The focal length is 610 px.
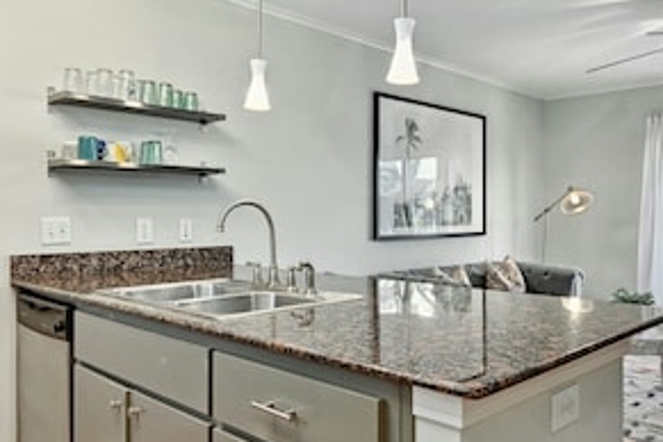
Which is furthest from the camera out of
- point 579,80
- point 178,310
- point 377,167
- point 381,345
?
point 579,80

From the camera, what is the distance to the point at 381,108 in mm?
4336

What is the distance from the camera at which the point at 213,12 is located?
3.39m

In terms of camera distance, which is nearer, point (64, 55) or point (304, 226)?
point (64, 55)

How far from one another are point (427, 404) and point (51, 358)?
6.10ft

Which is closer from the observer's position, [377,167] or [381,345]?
[381,345]

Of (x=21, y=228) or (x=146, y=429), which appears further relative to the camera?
(x=21, y=228)

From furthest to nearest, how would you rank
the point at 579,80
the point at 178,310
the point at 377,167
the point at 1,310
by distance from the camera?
the point at 579,80
the point at 377,167
the point at 1,310
the point at 178,310

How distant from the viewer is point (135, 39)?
122 inches

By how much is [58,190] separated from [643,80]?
490 cm

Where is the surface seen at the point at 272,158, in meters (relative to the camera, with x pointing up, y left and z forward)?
(0.38, 0.34, 3.68)

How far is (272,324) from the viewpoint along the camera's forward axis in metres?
1.58

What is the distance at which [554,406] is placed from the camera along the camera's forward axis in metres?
1.31

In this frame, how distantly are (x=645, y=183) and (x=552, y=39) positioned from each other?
6.53 feet

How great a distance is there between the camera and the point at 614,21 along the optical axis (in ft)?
12.1

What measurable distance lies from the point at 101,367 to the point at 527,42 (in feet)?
11.5

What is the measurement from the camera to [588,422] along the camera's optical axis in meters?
1.43

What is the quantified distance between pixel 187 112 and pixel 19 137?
0.74 meters

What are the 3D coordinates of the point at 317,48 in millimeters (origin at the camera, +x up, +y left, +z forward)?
(1119, 72, 3924)

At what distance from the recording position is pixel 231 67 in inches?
137

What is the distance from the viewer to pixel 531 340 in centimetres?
135

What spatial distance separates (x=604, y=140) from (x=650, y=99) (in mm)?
552

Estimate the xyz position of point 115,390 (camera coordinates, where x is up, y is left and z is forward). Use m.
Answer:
(-0.54, 0.68, 2.01)
